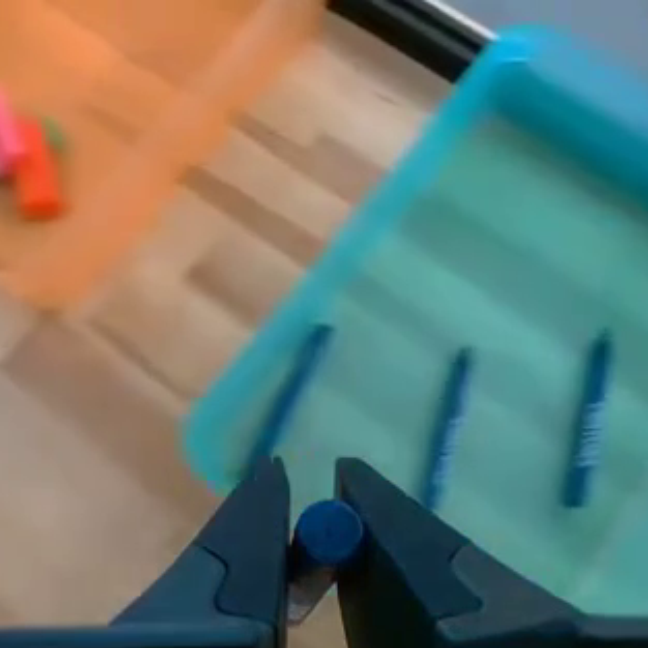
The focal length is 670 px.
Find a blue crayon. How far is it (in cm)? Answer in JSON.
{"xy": [586, 442], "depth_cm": 31.8}
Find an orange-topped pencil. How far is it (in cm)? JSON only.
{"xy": [40, 199], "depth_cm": 33.9}
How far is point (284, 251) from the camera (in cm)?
34.7
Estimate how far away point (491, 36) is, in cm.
36.7
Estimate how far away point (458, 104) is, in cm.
30.8
